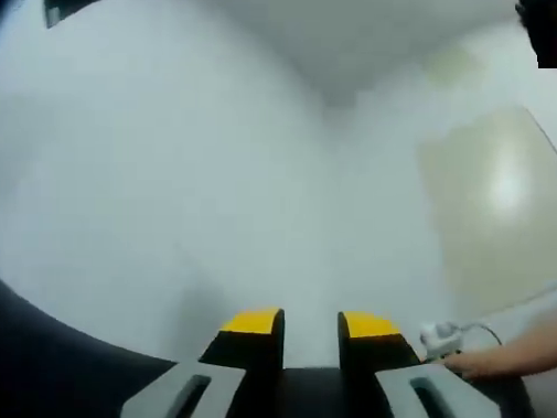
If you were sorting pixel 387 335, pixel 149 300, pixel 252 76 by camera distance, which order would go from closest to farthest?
1. pixel 387 335
2. pixel 149 300
3. pixel 252 76

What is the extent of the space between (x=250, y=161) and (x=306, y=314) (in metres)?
0.615

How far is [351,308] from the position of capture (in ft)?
2.693

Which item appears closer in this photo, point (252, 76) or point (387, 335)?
point (387, 335)

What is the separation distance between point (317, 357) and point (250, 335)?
882 millimetres

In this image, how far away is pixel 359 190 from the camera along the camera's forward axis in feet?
3.358

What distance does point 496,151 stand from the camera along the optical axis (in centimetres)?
56.3

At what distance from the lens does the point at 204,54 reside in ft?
2.840

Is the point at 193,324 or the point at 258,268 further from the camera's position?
the point at 258,268

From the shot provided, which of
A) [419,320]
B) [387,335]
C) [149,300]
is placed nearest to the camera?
[387,335]

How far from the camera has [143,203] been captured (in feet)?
1.876

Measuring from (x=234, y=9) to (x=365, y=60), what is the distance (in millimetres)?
886

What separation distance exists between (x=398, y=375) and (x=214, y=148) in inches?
32.37

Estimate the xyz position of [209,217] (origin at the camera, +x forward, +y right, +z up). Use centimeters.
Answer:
(69.9, -21.5, -2.7)

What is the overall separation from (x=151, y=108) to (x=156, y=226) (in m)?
0.395

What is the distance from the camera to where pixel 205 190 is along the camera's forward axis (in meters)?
0.719

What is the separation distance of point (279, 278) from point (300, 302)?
0.423ft

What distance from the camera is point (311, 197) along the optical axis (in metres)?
1.049

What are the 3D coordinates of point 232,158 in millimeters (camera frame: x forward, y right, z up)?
(823, -170, 181)

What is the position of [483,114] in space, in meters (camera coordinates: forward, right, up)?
(0.632, 0.842, 0.403)

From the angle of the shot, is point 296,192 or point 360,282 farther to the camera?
point 296,192

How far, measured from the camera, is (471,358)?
236 mm

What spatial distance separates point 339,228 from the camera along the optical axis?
102.3cm
